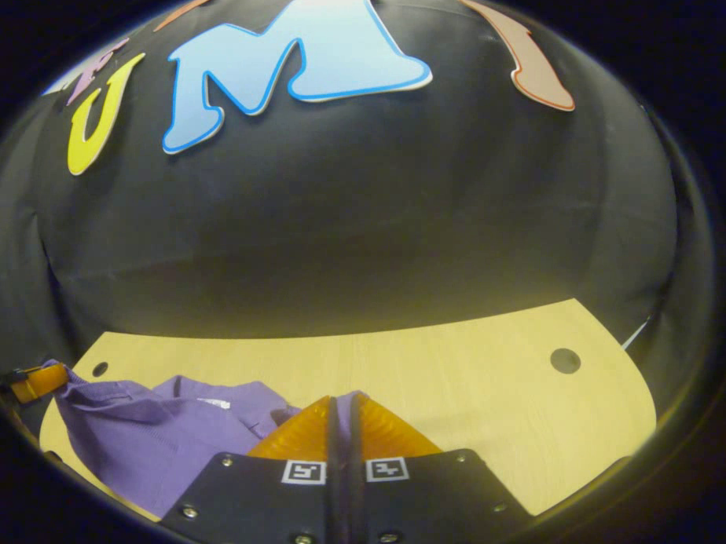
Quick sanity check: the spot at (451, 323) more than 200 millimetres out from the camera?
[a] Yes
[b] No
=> [a] Yes
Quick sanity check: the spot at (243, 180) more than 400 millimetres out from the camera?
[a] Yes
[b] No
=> [b] No
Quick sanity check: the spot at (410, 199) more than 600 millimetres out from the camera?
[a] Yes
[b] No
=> [b] No
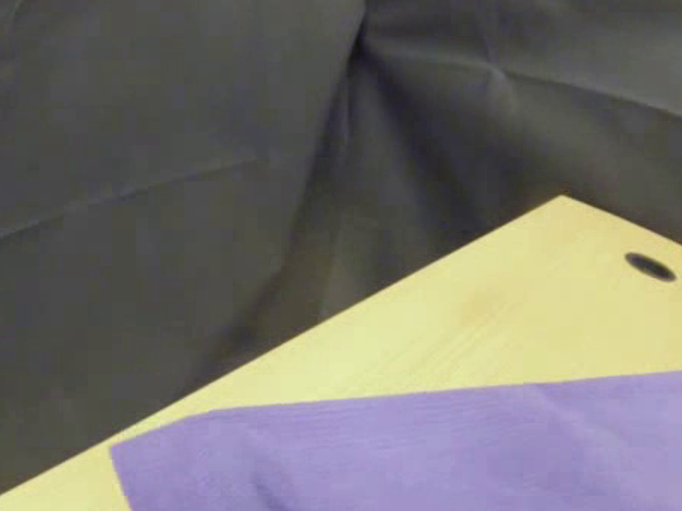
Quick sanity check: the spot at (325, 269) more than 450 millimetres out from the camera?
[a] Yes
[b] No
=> [a] Yes
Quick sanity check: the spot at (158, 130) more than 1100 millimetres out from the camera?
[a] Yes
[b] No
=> [b] No
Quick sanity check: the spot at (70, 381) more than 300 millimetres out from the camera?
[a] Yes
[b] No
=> [a] Yes
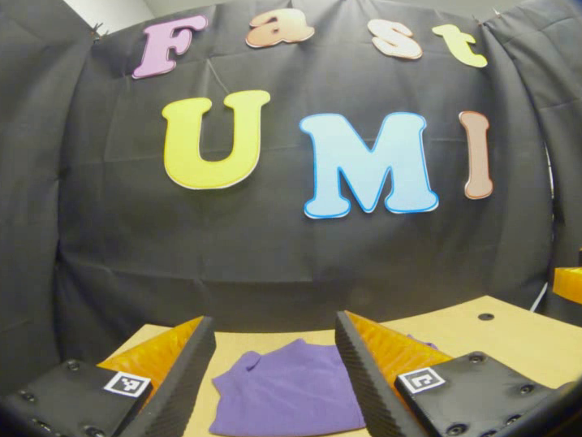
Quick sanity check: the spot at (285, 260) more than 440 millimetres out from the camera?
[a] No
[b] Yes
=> [b] Yes
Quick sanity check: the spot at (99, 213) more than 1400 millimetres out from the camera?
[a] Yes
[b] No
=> [b] No
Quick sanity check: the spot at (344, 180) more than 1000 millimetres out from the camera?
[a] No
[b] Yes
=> [a] No
